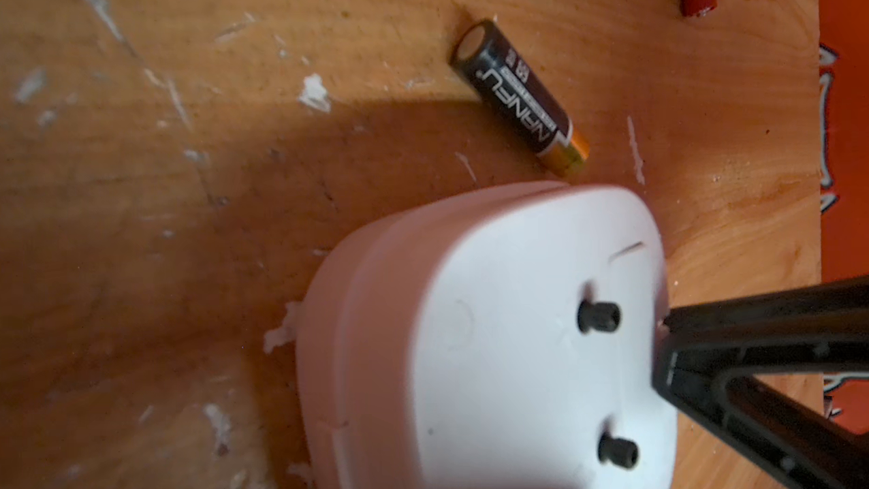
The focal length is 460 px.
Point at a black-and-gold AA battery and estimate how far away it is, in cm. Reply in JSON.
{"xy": [488, 62], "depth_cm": 11.2}
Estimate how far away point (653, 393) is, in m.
0.119
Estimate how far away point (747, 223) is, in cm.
29.4
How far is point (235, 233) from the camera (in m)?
0.084
